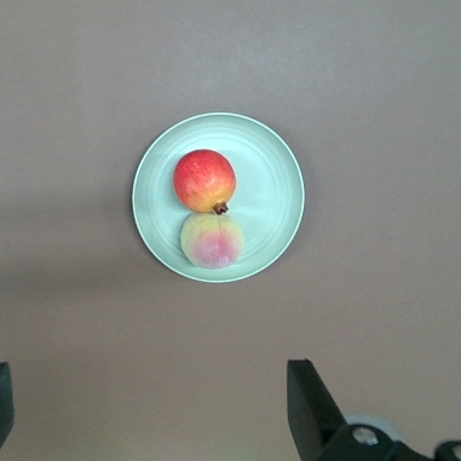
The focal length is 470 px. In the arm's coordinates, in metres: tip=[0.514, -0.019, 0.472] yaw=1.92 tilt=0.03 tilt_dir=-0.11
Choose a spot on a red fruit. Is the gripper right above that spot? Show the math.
Red fruit: at (203, 178)
Going straight down, the gripper lands at: (174, 192)
Offset right in the image ≈ 0.036 m
Offset up in the image ≈ 0.026 m
Image right, in the arm's axes = (cos(yaw), sin(yaw)) = (cos(1.92), sin(1.92)) = (-0.342, 0.940)
Image up, in the arm's axes = (-sin(yaw), cos(yaw)) = (-0.940, -0.342)
Move = offset right × image right + offset up × image up = 0.036 × (-0.342, 0.940) + 0.026 × (-0.940, -0.342) = (-0.037, 0.025) m
Target = tip + move = (0.514, -0.019) + (-0.037, 0.025) = (0.477, 0.006) m
Length of the move = √((-0.037)² + 0.025²) = 0.045 m
Lined up (within 0.02 m)? 0.045 ≥ 0.02, so no
